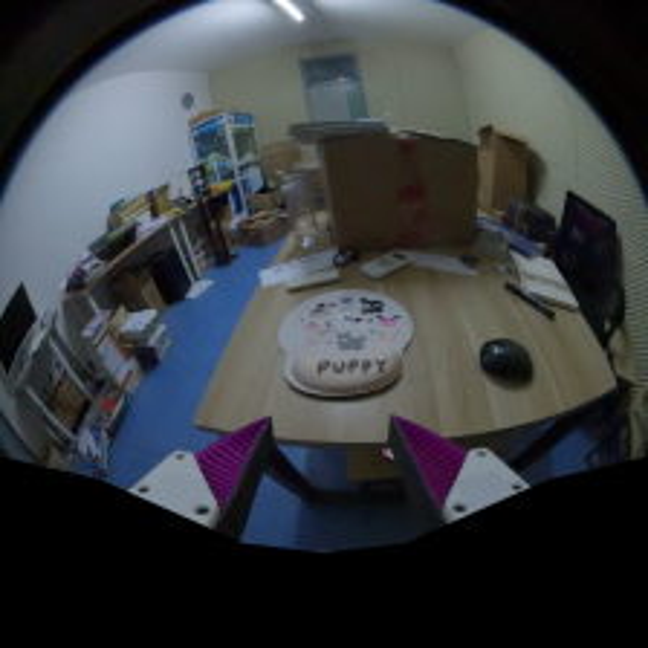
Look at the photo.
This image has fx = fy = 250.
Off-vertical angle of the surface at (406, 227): 1°
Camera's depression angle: 40°
